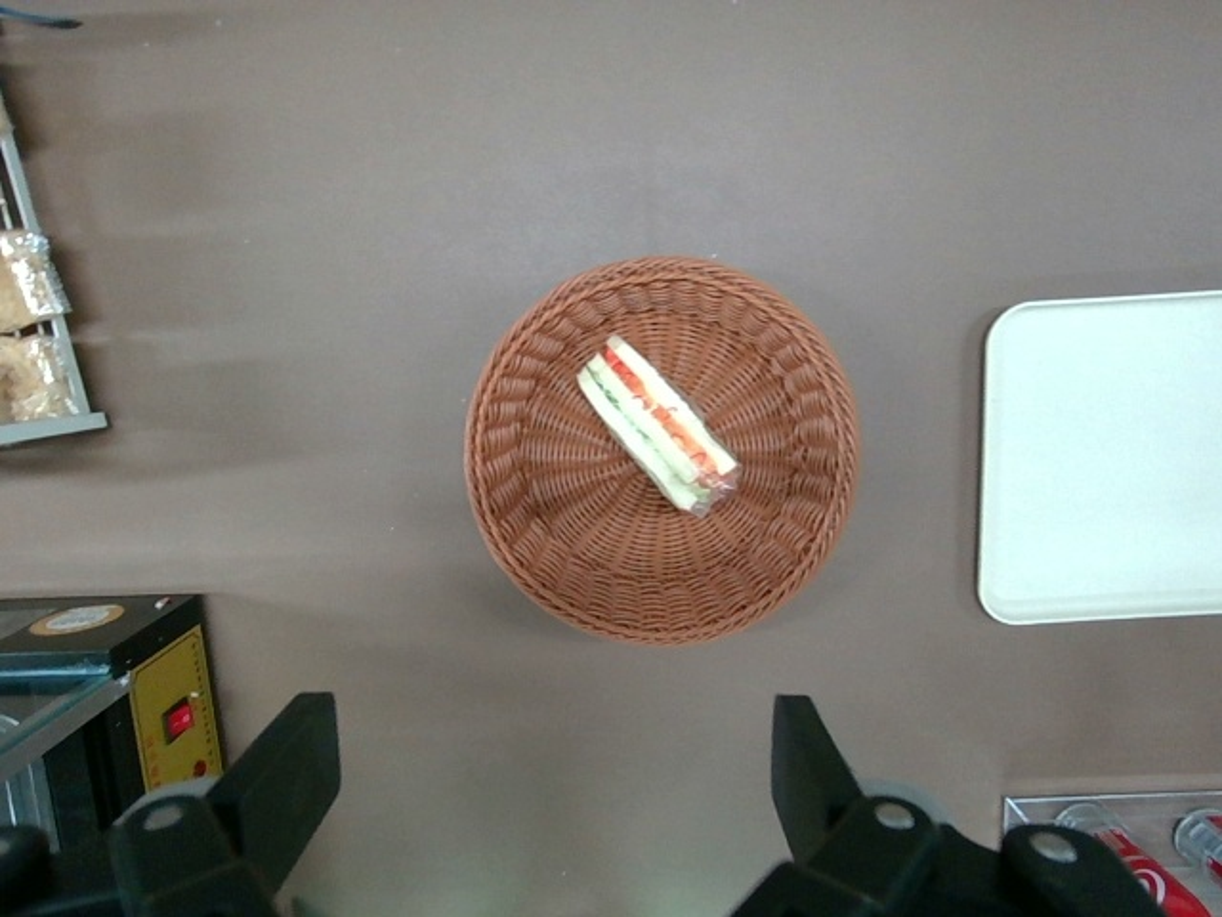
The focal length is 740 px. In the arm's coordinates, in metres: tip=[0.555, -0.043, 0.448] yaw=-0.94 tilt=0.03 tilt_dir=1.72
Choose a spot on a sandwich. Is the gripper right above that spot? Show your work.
Sandwich: at (659, 423)
Where the gripper would land: (612, 451)
Gap right in the image ~ 0.035 m
Gap up in the image ~ 0.030 m
Image right, in the arm's axes = (cos(yaw), sin(yaw)) = (cos(-0.94), sin(-0.94)) = (0.590, -0.808)
Image up, in the arm's axes = (-sin(yaw), cos(yaw)) = (0.808, 0.590)
Move = gap right * image right + gap up * image up = 0.035 * (0.590, -0.808) + 0.030 * (0.808, 0.590) = (0.045, -0.011) m
Goal = tip + move = (0.555, -0.043) + (0.045, -0.011) = (0.600, -0.054) m
Distance to move = sqrt(0.045**2 + (-0.011)**2) = 0.046 m
Lined up (within 0.02 m)? 0.046 >= 0.02, so no
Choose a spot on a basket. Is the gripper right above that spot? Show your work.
Basket: at (526, 516)
Where the gripper would land: (612, 451)
Gap right in the image ~ -0.069 m
Gap up in the image ~ -0.052 m
Image right, in the arm's axes = (cos(yaw), sin(yaw)) = (cos(-0.94), sin(-0.94)) = (0.590, -0.808)
Image up, in the arm's axes = (-sin(yaw), cos(yaw)) = (0.808, 0.590)
Move = gap right * image right + gap up * image up = -0.069 * (0.590, -0.808) + (-0.052) * (0.808, 0.590) = (-0.083, 0.025) m
Goal = tip + move = (0.555, -0.043) + (-0.083, 0.025) = (0.472, -0.018) m
Distance to move = sqrt((-0.083)**2 + 0.025**2) = 0.087 m
Lined up (within 0.02 m)? 0.087 >= 0.02, so no
